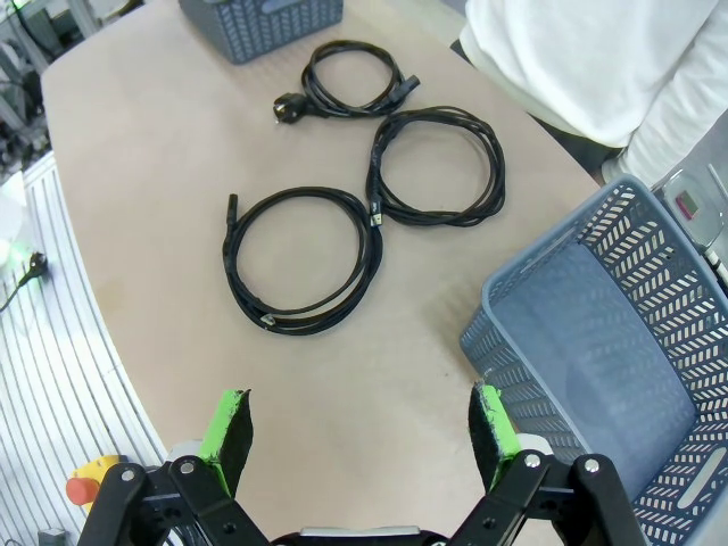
Q1. what depth is the spot at x=61, y=106 at
I need it in millimetres. Number only.
A1. 523

Q2. Find the distance between the spot at x=269, y=152 and the spot at x=700, y=449. I need it in millimetres. Number only.
A2. 609

Q3. Find the distance between the spot at x=156, y=68 and the camera. I need it in millimetres. Number only.
A3. 541

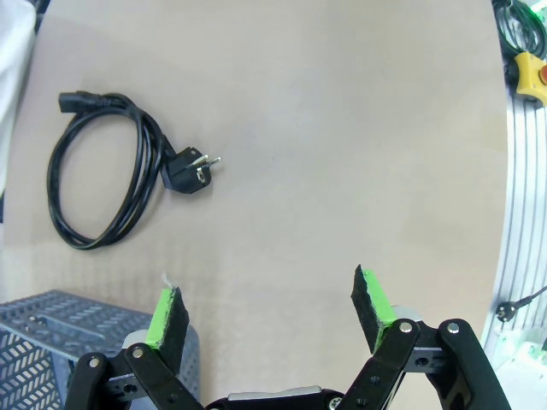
Q4. what depth is the spot at x=21, y=239 at
I need it in millimetres. Number only.
A4. 293

Q5. Find the distance between the spot at x=305, y=112 and the spot at x=521, y=364. I need it in millimetres. Number only.
A5. 588

Q6. Find the distance between the spot at x=188, y=65 and the camera. I need it in millimetres. Number only.
A6. 279

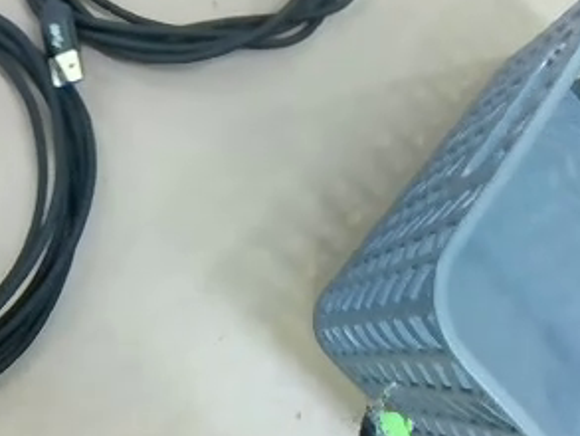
Q7. what depth is the spot at x=26, y=82 at
I need it in millimetres. Number only.
A7. 280

Q8. Find the distance between the spot at x=260, y=90 and the spot at x=519, y=306. I need it in millimetres. Number only.
A8. 162

Q9. Find the distance between the spot at x=519, y=306 and the camera. I need it in millimetres. Number only.
A9. 339

